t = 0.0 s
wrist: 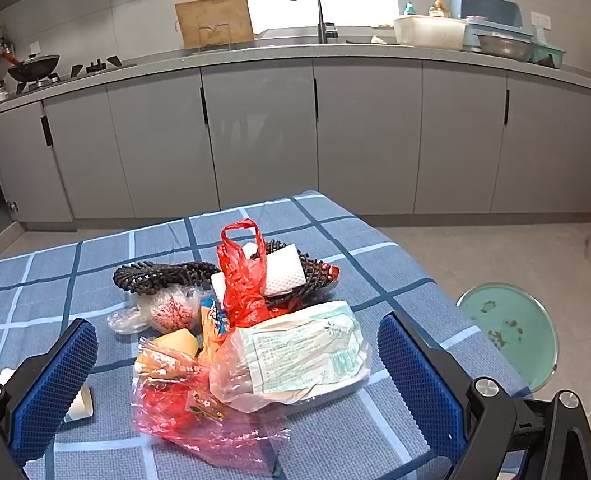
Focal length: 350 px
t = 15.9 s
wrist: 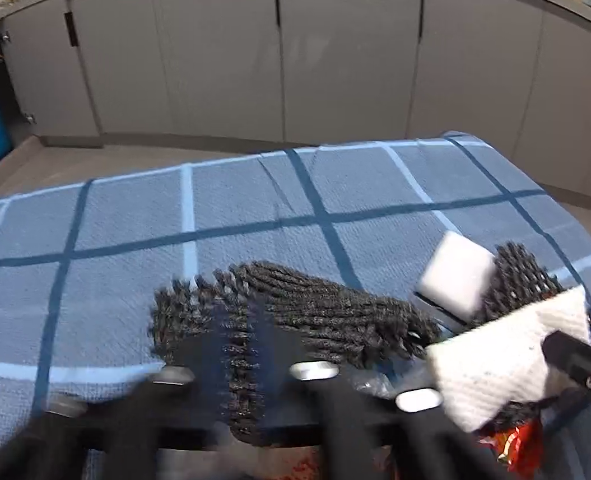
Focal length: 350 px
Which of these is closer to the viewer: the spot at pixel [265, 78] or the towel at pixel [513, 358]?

Between the spot at pixel [265, 78] and the towel at pixel [513, 358], the one more in the foreground is the towel at pixel [513, 358].

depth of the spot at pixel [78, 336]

The spot at pixel [78, 336] is at a depth of 18.5 cm.

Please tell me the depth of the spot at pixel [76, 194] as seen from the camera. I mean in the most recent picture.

The camera is separated from the spot at pixel [76, 194] by 28.8 cm.

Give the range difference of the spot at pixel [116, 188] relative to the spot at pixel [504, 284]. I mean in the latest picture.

Behind the spot at pixel [504, 284], at a greater camera distance, sits the spot at pixel [116, 188], by 12.2 cm.

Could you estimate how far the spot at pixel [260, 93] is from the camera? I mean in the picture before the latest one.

The spot at pixel [260, 93] sits 120.7 cm from the camera.

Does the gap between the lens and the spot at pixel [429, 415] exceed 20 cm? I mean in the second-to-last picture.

No.

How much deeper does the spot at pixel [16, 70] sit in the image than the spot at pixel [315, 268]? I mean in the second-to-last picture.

The difference in camera distance, the spot at pixel [16, 70] minus the spot at pixel [315, 268], is 76.3 cm.

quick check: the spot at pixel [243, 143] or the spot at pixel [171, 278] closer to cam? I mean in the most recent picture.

Weighing the spot at pixel [243, 143] against the spot at pixel [171, 278] for camera distance, the nearer is the spot at pixel [171, 278].

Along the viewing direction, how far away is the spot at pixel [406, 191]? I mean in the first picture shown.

Seen from the camera, the spot at pixel [406, 191] lies at a depth of 140.8 cm.

